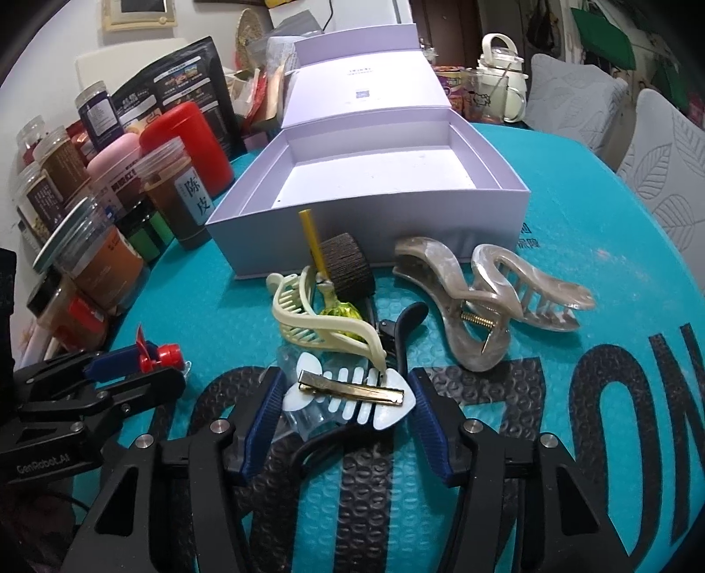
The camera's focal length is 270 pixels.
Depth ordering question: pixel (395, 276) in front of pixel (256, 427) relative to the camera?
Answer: Nope.
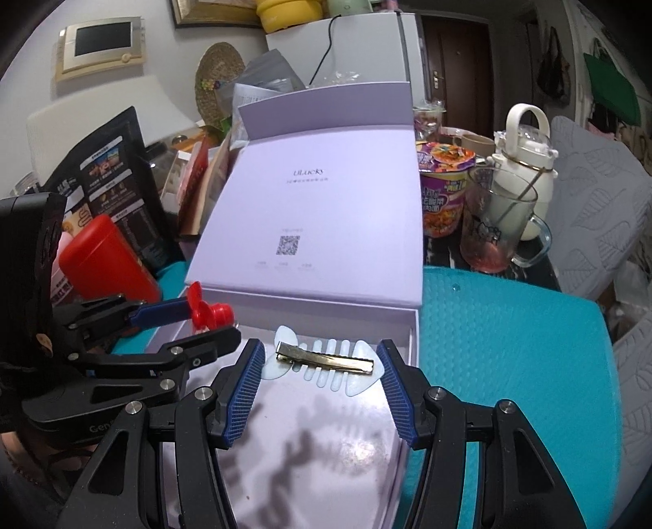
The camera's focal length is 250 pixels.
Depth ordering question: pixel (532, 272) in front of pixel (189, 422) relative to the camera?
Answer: Nope.
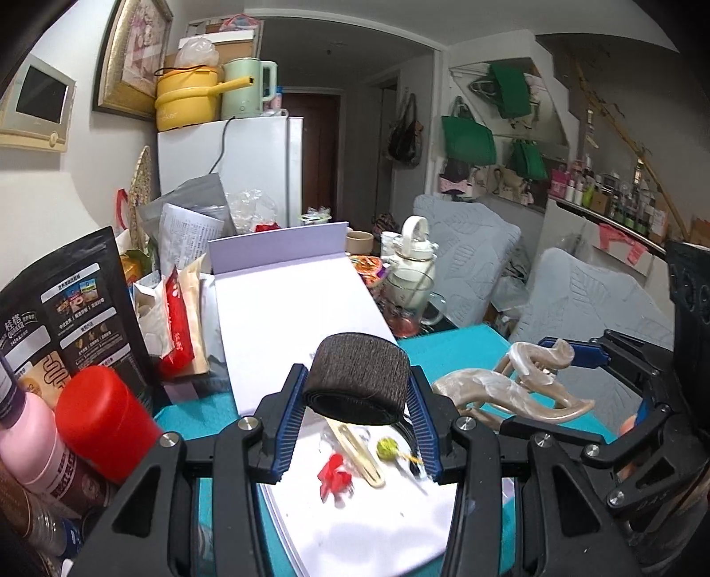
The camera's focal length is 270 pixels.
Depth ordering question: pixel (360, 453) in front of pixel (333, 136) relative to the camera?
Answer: Yep.
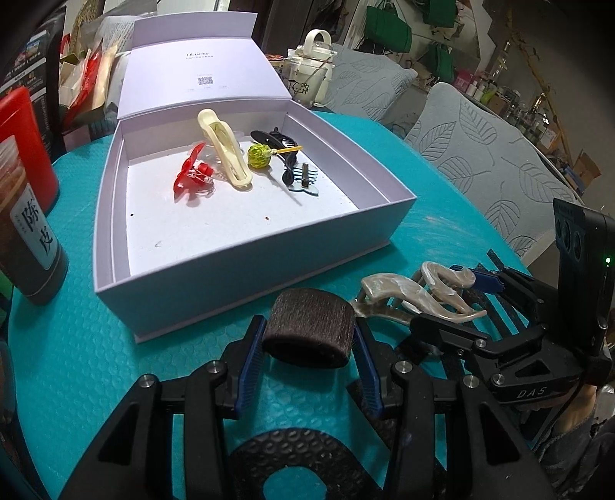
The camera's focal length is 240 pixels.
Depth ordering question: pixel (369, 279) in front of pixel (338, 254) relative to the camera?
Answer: Yep.
